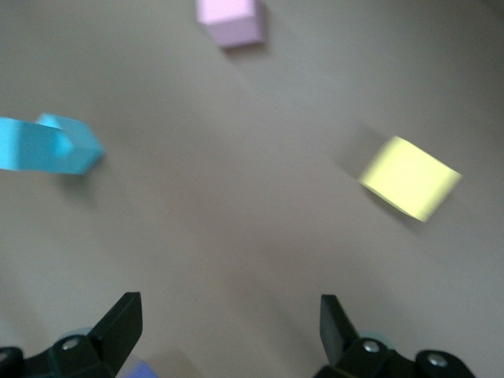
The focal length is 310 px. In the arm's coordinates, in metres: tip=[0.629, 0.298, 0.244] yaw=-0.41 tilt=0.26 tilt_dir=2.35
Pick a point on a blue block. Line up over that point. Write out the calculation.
Blue block: pixel (57, 145)
Spot straight below the gripper: (288, 231)
Offset right in the image: about -0.313 m
Offset up in the image: about 0.120 m
Image right, in the arm's axes = (cos(yaw), sin(yaw)) = (cos(-0.41), sin(-0.41)) = (0.917, -0.399)
Image up, in the arm's axes = (-sin(yaw), cos(yaw)) = (0.399, 0.917)
Move = offset right * image right + offset up * image up = -0.313 * (0.917, -0.399) + 0.120 * (0.399, 0.917) = (-0.239, 0.235) m
Goal = tip + move = (0.629, 0.298) + (-0.239, 0.235) = (0.390, 0.533) m
Distance to move = sqrt((-0.239)^2 + 0.235^2) = 0.335 m
Already lined up (within 0.02 m)? 0.335 >= 0.02, so no
